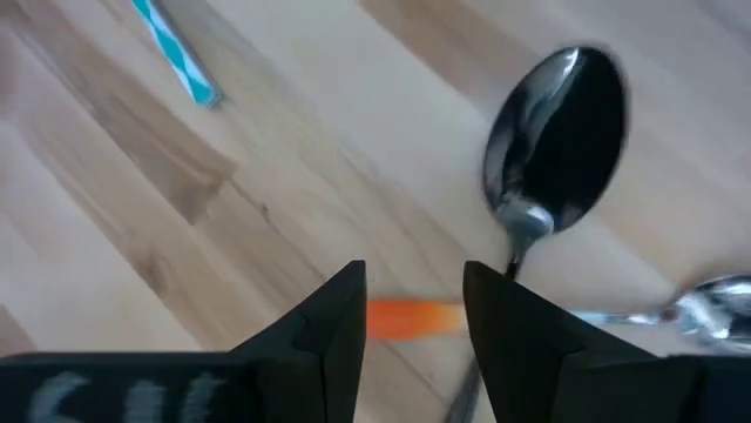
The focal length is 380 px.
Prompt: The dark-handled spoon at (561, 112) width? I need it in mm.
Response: 42

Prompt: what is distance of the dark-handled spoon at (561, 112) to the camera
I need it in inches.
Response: 4.8

